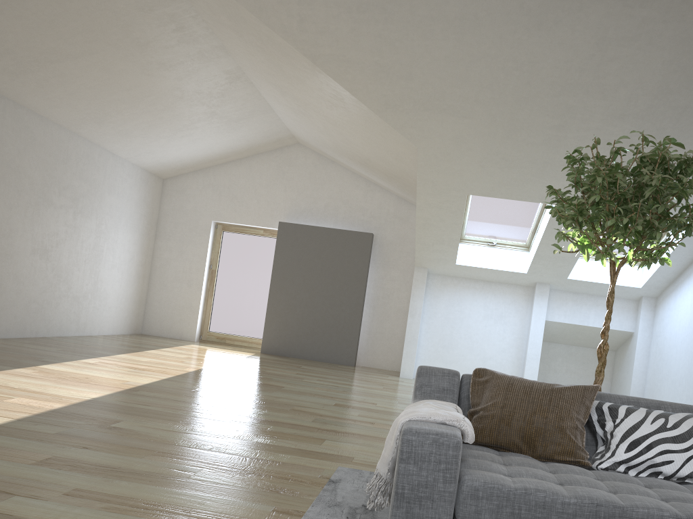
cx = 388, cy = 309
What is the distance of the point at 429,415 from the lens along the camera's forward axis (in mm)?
2120

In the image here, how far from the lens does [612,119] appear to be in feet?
18.7

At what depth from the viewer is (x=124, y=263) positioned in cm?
973

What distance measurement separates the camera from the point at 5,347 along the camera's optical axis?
6.54m

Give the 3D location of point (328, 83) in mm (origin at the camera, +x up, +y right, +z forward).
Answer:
(2264, -596, 6013)

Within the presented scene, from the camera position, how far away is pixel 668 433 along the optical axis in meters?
2.41

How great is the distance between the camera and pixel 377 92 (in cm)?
587

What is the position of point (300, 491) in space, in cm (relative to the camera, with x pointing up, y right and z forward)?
(-88, -42, 289)

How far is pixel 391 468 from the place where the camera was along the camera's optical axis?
2.13 meters

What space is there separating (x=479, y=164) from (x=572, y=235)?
3805 mm

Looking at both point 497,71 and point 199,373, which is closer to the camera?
point 497,71

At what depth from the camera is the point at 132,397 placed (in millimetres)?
4690

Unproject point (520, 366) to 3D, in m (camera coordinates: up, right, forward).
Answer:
(-0.88, 2.02, 9.20)

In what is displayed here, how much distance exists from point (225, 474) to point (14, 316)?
5.86m

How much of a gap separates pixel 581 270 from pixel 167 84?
6.12 metres

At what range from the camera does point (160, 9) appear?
232 inches

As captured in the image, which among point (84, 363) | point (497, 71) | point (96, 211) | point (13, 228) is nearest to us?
point (497, 71)

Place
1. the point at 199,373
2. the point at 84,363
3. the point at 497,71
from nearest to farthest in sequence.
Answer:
the point at 497,71, the point at 84,363, the point at 199,373

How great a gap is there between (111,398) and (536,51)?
4.45 metres

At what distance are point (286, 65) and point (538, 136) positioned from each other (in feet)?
8.81

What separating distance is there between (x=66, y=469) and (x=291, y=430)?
1717 millimetres

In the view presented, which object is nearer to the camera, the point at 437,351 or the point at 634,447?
the point at 634,447

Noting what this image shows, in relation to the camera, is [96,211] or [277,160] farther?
[277,160]
